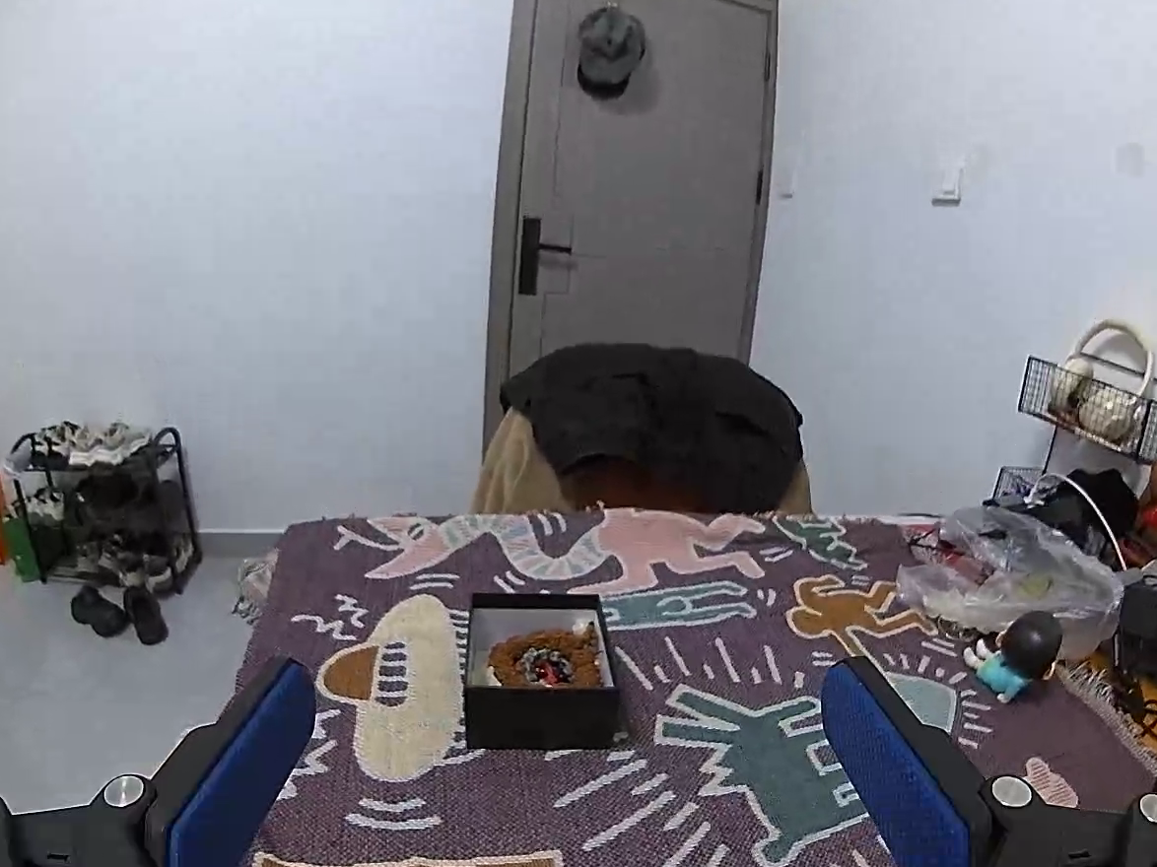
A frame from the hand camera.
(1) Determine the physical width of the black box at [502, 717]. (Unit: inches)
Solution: 4.3 inches
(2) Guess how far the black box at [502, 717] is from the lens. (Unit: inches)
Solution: 15.1 inches
